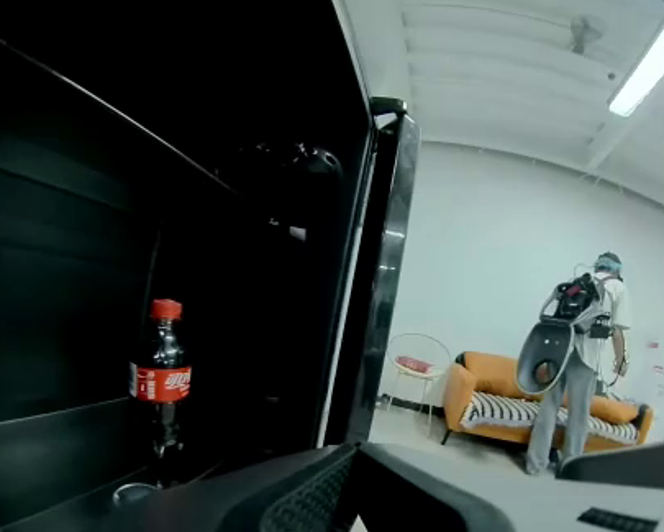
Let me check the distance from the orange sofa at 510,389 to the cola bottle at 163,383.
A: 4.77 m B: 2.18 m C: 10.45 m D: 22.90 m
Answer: B
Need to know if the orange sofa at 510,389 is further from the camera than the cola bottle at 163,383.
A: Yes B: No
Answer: A
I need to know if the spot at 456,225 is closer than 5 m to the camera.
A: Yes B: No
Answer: A
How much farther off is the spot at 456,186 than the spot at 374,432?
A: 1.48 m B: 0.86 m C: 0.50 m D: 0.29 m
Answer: B
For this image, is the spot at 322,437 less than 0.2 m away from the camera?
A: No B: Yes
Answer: A
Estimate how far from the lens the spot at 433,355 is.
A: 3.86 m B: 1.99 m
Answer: B
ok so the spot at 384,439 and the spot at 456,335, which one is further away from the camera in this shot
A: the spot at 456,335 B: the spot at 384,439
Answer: A
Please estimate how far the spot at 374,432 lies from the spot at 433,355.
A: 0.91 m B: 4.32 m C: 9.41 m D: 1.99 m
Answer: A
